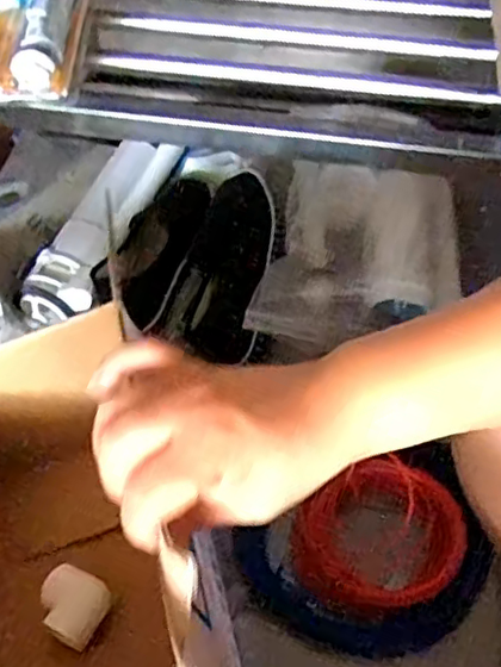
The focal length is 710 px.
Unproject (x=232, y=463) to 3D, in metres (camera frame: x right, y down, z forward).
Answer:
(-0.008, 0.056, 0.297)

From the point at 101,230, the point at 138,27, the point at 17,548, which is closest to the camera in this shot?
the point at 17,548

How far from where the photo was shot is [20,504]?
22.87 inches

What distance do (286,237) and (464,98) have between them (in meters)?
0.27

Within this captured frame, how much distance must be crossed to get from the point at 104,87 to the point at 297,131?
0.21 m

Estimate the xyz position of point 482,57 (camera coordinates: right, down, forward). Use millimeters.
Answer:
(217, -255, 679)

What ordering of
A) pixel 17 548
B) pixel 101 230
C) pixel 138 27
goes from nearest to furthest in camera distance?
pixel 17 548
pixel 138 27
pixel 101 230

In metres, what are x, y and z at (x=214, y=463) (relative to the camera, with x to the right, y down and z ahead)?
(-0.015, 0.056, 0.295)

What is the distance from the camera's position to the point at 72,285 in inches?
34.15

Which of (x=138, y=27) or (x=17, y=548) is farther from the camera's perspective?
(x=138, y=27)

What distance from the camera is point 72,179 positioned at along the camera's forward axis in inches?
39.91

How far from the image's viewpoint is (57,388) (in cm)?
61.3

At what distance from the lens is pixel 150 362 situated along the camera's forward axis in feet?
1.08

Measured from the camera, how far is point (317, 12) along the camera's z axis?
729 millimetres

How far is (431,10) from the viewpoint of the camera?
28.89 inches

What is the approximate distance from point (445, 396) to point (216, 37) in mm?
521

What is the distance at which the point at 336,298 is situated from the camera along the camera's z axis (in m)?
0.76

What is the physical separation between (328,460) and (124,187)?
66.1 cm

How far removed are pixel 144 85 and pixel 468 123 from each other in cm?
29.8

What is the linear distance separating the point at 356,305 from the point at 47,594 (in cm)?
41.5

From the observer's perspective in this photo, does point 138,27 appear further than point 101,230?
No

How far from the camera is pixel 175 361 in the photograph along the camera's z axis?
331 mm
